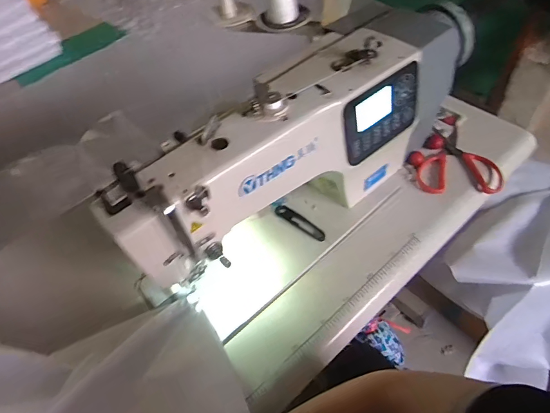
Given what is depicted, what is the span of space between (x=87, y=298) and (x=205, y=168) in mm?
398

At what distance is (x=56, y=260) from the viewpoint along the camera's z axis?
68.2cm

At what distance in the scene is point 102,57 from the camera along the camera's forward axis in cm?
259.2

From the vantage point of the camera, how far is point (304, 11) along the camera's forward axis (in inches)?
36.60

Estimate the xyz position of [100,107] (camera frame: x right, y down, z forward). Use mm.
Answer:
(-1152, -649, 2686)

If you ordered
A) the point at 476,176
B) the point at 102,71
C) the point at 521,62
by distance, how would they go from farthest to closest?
the point at 102,71
the point at 521,62
the point at 476,176

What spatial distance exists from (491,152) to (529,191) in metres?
0.18

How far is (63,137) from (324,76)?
253.3 cm

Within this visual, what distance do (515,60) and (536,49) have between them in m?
0.18

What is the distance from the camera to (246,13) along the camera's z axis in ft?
3.08

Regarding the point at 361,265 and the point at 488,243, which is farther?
the point at 488,243

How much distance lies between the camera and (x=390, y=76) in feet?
1.71

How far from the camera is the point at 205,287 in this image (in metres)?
0.59

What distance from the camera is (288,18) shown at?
2.978ft

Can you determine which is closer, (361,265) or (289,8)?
(361,265)

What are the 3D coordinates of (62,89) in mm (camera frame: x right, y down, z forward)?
(-1319, -729, 2553)

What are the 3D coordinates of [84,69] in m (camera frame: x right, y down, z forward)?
(-1.194, -0.862, 2.574)

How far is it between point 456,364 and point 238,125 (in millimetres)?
1102

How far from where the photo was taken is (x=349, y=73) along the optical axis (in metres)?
0.51

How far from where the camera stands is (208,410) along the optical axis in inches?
17.04

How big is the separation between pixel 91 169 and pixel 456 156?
1.33 meters

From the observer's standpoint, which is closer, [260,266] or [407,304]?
[260,266]

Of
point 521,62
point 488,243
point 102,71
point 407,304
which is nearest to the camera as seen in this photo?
point 488,243
